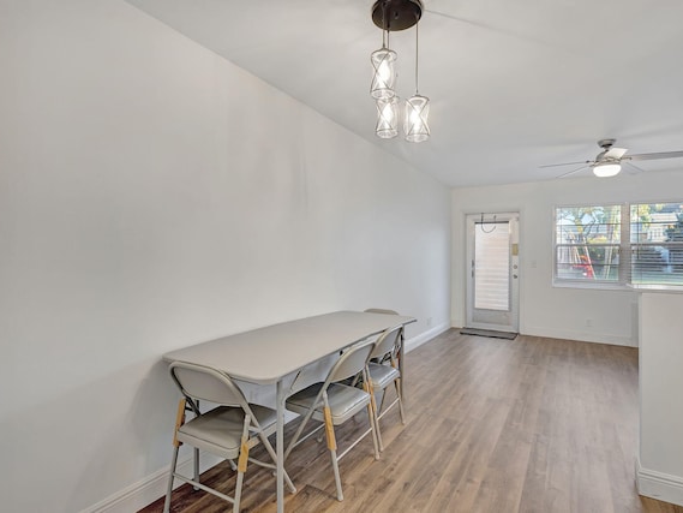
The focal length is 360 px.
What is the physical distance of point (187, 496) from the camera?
2006 mm

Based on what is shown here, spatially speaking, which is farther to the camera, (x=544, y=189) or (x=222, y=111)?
(x=544, y=189)

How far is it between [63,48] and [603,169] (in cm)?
444

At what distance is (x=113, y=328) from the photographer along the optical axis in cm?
179

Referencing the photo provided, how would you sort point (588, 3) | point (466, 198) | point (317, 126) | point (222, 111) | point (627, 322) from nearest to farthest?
point (588, 3) < point (222, 111) < point (317, 126) < point (627, 322) < point (466, 198)

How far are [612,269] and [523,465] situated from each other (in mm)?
4368

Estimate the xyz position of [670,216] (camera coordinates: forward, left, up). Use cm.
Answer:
(489, -466, 56)

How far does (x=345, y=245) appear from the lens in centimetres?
348

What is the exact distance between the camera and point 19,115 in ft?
4.93

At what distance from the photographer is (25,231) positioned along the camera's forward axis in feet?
4.98

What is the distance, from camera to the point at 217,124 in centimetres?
228

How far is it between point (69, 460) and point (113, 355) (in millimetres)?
465

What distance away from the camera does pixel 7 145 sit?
4.83 ft

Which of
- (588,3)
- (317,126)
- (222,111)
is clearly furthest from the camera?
(317,126)

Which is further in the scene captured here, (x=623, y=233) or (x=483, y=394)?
(x=623, y=233)

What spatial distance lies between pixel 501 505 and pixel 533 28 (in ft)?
8.42

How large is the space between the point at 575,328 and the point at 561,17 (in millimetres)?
4992

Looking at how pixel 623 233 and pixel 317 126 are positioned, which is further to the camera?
pixel 623 233

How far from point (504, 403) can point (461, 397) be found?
377mm

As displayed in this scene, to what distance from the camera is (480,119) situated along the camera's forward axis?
10.4ft

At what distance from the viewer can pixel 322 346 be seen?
208cm

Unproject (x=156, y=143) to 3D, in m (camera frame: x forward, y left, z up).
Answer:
(1.97, 0.99, 0.61)

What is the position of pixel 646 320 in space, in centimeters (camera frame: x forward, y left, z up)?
(196, -172, -36)
